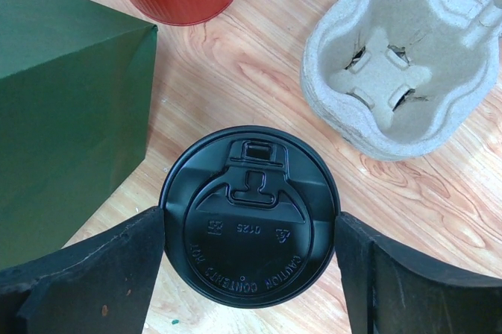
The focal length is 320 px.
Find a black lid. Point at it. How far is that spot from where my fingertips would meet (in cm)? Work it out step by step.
Where the fingertips would meet: at (248, 215), depth ≈ 14.9 cm
Black lid: at (250, 197), depth ≈ 14.0 cm
Ahead = object depth - fingertip depth = 14.0 - 14.9 = -0.9 cm
Right of the fingertips ≈ 0.1 cm
Down from the fingertips ≈ -0.9 cm
Distance = √(ahead² + right² + down²) = √((-0.9)² + 0.1² + (-0.9)²) = 1.3 cm
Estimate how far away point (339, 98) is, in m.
0.193
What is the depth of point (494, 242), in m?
0.267
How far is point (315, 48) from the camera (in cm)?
19.0
